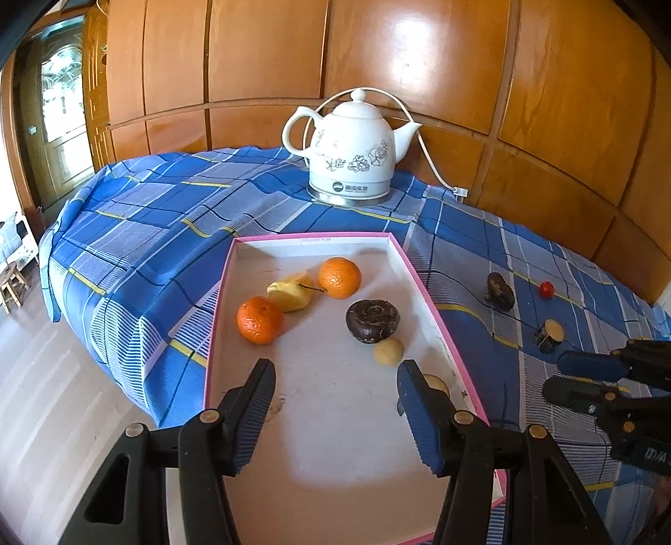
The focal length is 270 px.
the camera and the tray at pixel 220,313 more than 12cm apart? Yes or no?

yes

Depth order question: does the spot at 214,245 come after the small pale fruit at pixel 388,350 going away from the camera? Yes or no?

yes

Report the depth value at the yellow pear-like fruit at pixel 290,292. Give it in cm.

The yellow pear-like fruit at pixel 290,292 sits about 23.1cm away.

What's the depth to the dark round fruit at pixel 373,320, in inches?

8.5in, roughly.

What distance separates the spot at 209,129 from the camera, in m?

The camera is 0.677m from the spot at 209,129.

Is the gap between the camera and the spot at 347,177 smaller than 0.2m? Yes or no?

no

